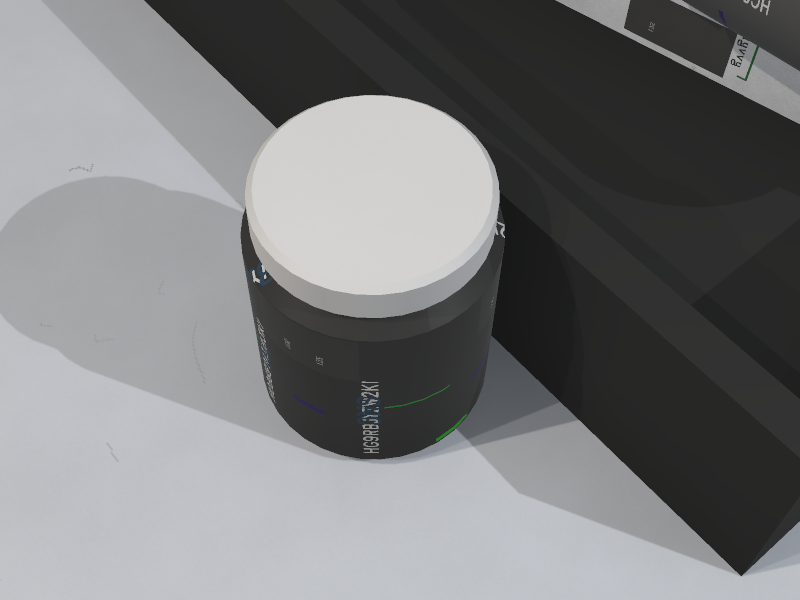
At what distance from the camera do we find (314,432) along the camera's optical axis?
1.209 feet

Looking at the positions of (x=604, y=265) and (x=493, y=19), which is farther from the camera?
(x=493, y=19)

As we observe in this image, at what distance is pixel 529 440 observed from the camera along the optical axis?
0.384m

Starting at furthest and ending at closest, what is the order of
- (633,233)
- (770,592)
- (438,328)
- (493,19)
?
(493,19), (633,233), (770,592), (438,328)

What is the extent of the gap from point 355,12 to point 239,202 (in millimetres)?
107

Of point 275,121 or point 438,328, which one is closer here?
point 438,328

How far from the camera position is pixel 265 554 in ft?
1.188

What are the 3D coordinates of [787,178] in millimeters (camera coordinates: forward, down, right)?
(443, -46, 147)

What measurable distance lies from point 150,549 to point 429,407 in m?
0.098

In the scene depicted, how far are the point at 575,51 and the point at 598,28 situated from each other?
17 millimetres

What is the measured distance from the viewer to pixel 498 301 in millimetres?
387

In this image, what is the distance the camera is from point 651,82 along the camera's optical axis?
469mm

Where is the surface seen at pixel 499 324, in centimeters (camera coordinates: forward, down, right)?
(39.6, 0.8, 3.4)

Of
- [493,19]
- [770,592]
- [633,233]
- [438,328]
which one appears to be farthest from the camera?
[493,19]

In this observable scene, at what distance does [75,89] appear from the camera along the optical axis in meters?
0.468

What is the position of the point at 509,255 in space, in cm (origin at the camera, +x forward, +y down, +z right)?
(36.3, -1.4, 3.4)

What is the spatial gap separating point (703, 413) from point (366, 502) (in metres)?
0.111

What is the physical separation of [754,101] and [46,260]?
279 millimetres

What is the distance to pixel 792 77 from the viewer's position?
0.443 m

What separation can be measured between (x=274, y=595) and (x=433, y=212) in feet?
0.426

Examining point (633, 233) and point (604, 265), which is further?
point (633, 233)

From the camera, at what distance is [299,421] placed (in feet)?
1.211

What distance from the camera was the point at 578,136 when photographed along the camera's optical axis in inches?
17.84
